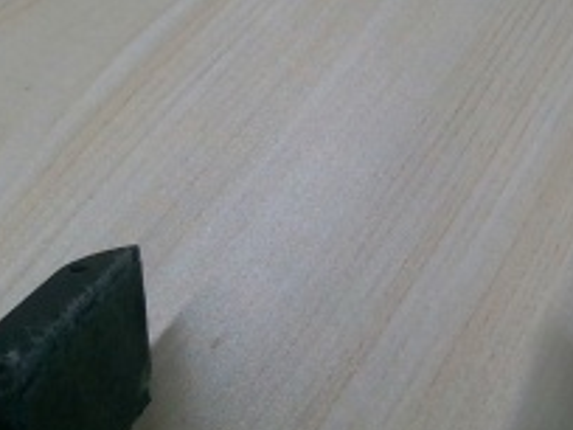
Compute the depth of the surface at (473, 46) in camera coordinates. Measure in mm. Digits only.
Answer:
140
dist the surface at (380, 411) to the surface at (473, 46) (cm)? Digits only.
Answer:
8.7
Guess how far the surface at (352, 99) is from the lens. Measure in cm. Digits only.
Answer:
13.3
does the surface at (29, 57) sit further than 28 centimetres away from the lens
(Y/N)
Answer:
N
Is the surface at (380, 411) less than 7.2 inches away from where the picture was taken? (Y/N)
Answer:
Y
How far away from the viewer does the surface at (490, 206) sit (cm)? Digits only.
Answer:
11.8
